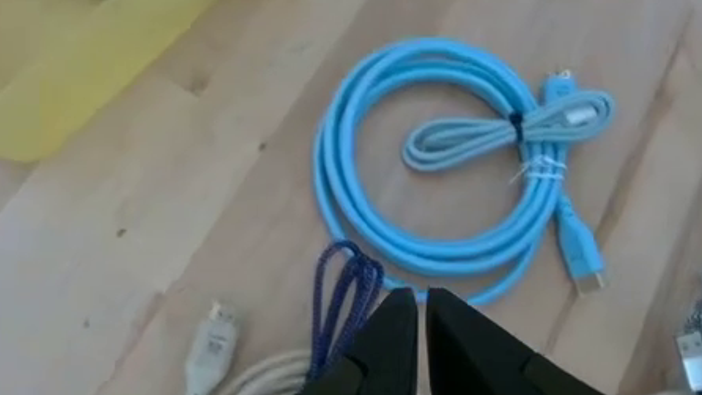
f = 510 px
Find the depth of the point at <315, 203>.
~26.9 cm
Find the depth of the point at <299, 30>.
~29.3 cm
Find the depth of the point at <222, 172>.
~26.8 cm
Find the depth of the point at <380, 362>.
~7.1 cm
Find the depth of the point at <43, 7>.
~27.9 cm
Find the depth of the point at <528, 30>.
~31.0 cm
